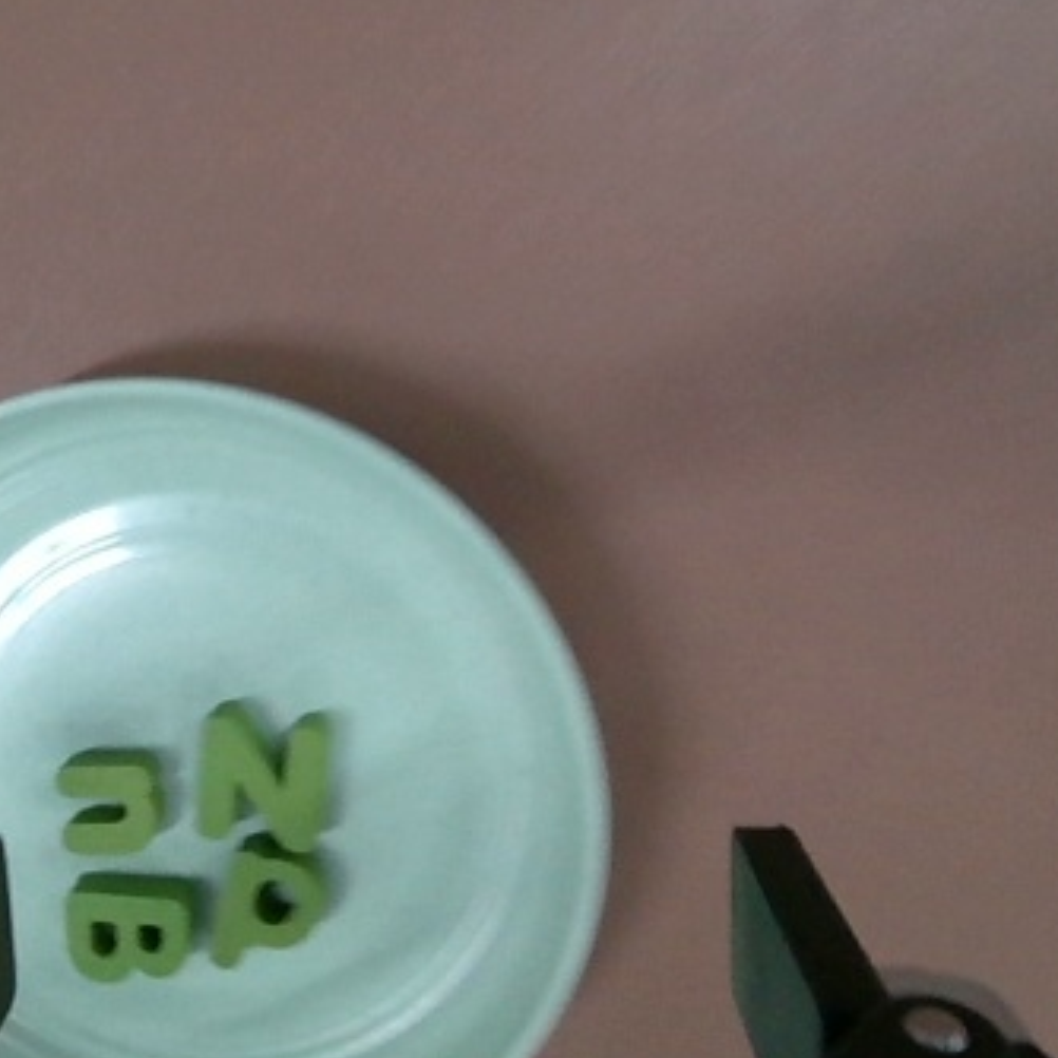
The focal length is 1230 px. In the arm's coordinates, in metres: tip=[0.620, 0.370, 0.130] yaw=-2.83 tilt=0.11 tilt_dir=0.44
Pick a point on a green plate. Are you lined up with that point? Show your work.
Green plate: pixel (416, 584)
Going straight down, the gripper lands at: (456, 597)
Gap right in the picture ≈ -0.010 m
Gap up in the picture ≈ 0.002 m
Picture right, in the arm's axes = (cos(yaw), sin(yaw)) = (cos(-2.83), sin(-2.83)) = (-0.952, -0.307)
Picture up, in the arm's axes = (-sin(yaw), cos(yaw)) = (0.307, -0.952)
Move = gap right × picture right + gap up × picture up = -0.010 × (-0.952, -0.307) + 0.002 × (0.307, -0.952) = (0.010, 0.001) m
New position = tip + move = (0.620, 0.370) + (0.010, 0.001) = (0.630, 0.371) m
Length of the move = √(0.010² + 0.001²) = 0.010 m
Lined up (within 0.02 m)? 0.010 < 0.02, so yes
